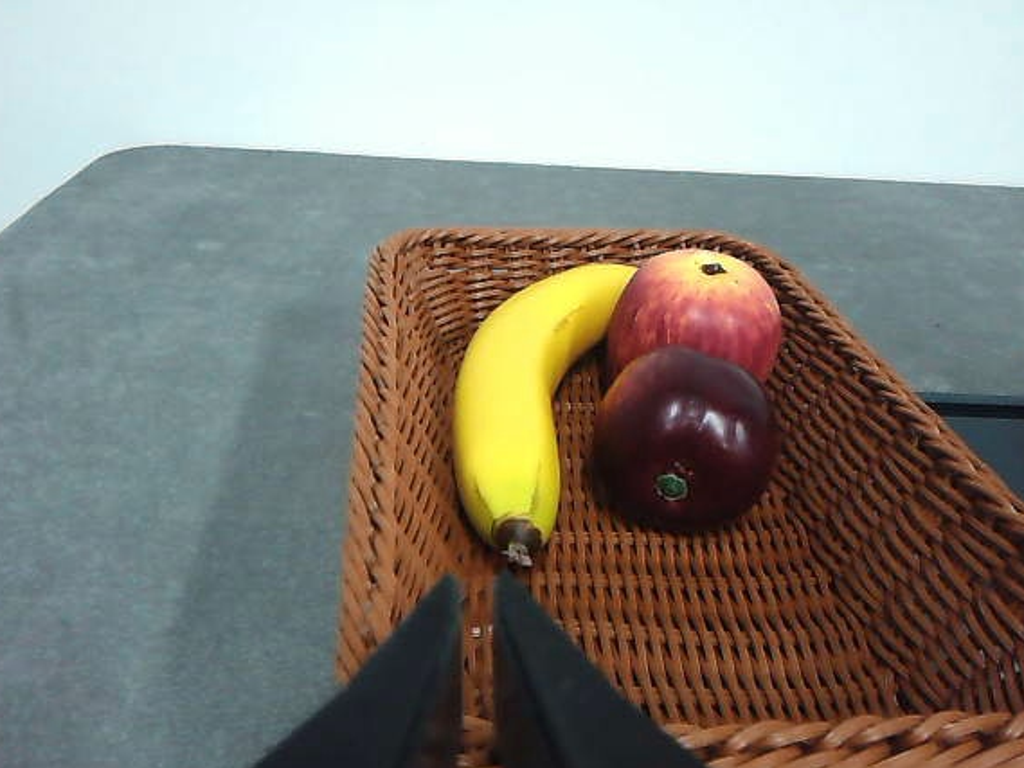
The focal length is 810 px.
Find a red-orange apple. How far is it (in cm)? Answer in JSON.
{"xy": [697, 306], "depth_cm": 31.8}
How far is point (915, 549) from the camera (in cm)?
25.6
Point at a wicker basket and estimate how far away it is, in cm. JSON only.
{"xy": [411, 509], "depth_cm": 24.3}
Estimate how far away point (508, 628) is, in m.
0.102
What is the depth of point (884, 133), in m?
0.708
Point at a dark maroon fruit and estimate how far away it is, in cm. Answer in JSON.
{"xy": [686, 434], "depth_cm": 27.2}
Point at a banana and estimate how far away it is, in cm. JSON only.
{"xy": [510, 403], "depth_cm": 29.3}
